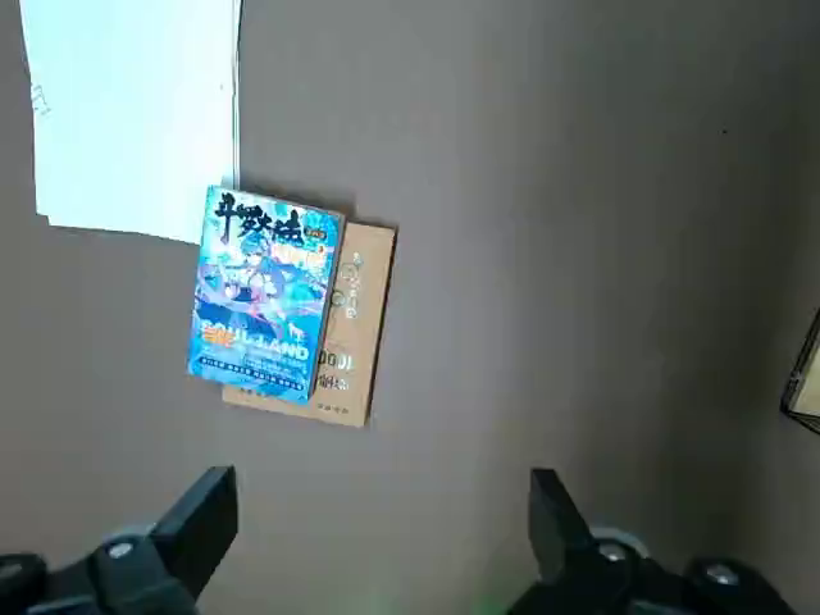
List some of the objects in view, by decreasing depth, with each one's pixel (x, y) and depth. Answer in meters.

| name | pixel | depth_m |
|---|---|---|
| brown cardboard box | [346, 367] | 0.568 |
| blue book | [265, 273] | 0.522 |
| white paper | [133, 101] | 0.520 |

